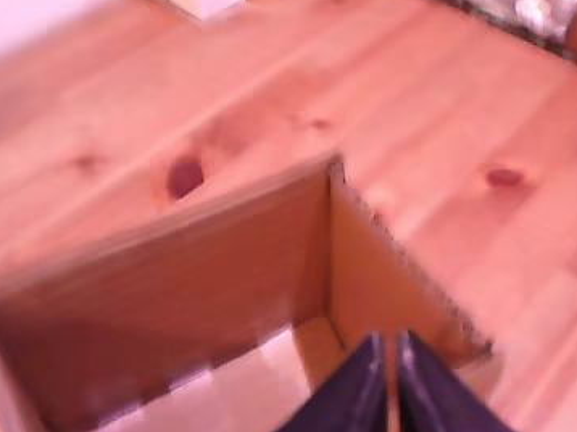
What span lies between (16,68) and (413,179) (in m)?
0.338

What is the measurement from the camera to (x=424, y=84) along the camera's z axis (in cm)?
58.8

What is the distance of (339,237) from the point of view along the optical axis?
31.6 cm

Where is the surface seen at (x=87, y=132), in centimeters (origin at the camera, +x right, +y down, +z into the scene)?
(-14.9, -6.3, 56.3)

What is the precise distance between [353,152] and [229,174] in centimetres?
9.3

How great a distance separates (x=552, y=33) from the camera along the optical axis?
632 millimetres

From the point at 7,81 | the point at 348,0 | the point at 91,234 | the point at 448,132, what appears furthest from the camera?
the point at 348,0

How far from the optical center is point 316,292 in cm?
36.2

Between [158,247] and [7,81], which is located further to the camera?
[7,81]

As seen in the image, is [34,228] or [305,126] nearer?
[34,228]

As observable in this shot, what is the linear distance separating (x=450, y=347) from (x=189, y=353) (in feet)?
0.454

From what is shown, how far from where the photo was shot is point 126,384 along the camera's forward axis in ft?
1.102

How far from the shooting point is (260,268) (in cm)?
32.1

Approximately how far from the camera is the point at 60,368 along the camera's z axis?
0.302 m

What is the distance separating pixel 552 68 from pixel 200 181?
1.021 feet

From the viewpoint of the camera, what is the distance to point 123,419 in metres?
0.352

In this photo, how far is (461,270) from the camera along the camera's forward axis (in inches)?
18.35

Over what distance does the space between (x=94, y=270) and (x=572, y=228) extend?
0.340 meters

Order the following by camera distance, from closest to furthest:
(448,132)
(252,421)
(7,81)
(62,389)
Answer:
(62,389) → (252,421) → (448,132) → (7,81)

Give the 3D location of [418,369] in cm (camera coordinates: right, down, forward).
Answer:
(2.0, 2.4, 11.2)

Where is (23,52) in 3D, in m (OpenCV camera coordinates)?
(-0.219, -0.137, 0.629)

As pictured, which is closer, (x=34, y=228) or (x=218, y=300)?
(x=218, y=300)

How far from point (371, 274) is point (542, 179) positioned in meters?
0.269
